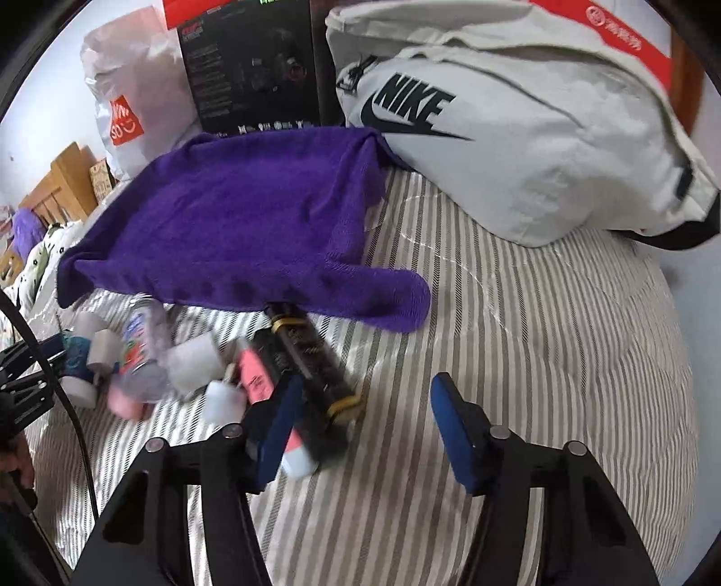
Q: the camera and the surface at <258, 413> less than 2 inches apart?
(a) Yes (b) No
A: (b)
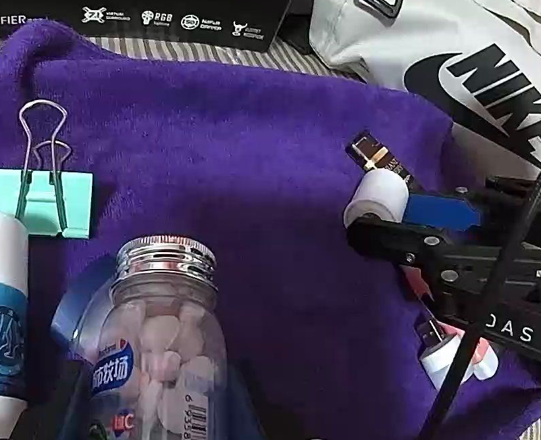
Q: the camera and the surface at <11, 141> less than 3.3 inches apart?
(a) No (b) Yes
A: (a)
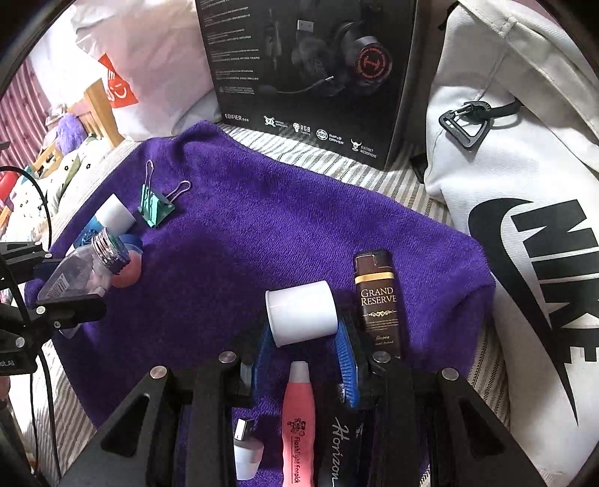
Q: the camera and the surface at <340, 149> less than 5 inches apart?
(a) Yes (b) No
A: (b)
